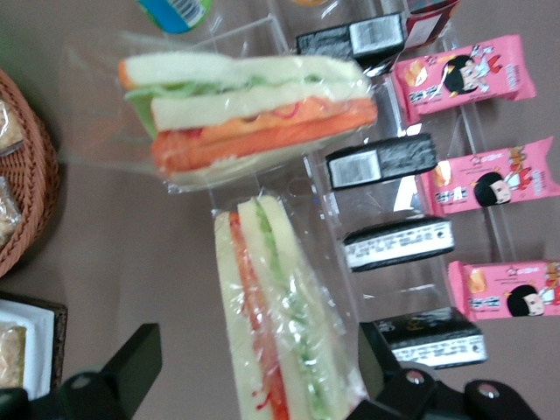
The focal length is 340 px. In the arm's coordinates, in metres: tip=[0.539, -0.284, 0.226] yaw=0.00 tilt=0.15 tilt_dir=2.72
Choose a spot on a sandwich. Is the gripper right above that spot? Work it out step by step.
Sandwich: pixel (296, 374)
Going straight down, the gripper lands at: (267, 316)
Offset right in the picture ≈ 0.015 m
Offset up in the picture ≈ -0.019 m
Picture right, in the arm's axes = (cos(yaw), sin(yaw)) = (cos(0.00), sin(0.00)) = (1.000, 0.000)
Picture up, in the arm's axes = (-sin(yaw), cos(yaw)) = (0.000, 1.000)
Move = offset right · picture right + offset up · picture up = 0.015 · (1.000, 0.000) + (-0.019) · (0.000, 1.000) = (0.015, -0.019) m
Goal = tip + move = (0.539, -0.284) + (0.015, -0.019) = (0.554, -0.303) m
Length of the move = √(0.015² + (-0.019)²) = 0.024 m
Lined up (within 0.02 m)? 0.024 ≥ 0.02, so no
